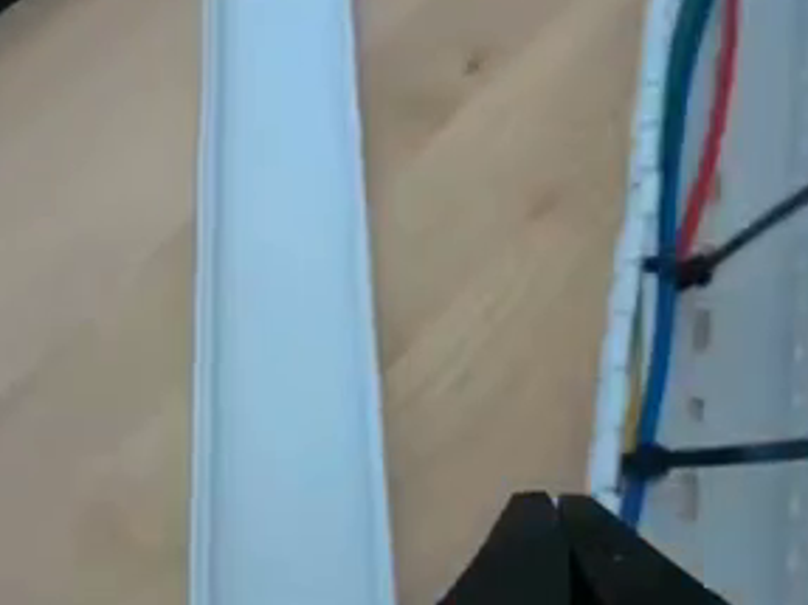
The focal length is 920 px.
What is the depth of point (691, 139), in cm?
28.1
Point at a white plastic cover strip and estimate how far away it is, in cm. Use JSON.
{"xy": [294, 600], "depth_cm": 23.2}
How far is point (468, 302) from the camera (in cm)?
26.6
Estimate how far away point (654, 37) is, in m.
0.301
